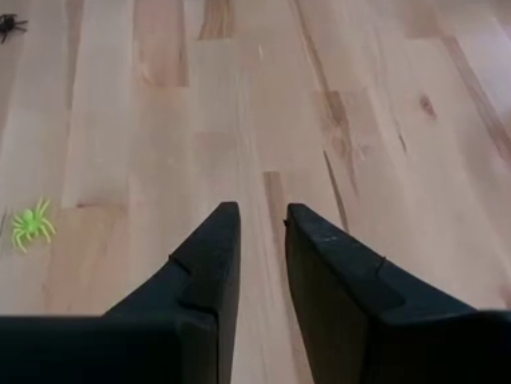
Prompt: A person stands in front of the camera, facing it. Which of their hands, left or right, is farther from the small black spider at column 6, row 24?
Response: left

Prompt: If the camera panned right, would the green spider at column 32, row 225's distance from the centre of the view grow?
Response: yes

Prompt: In photo terms, if a rope tied to the green spider at column 32, row 225 is pulled leftwards, does the green spider at column 32, row 225 move toward the centre or away from the centre?
Response: away from the centre

Prompt: Pushing the small black spider at column 6, row 24 from its right side in the image, would it travel toward the edge or the middle of the photo?
Response: the edge

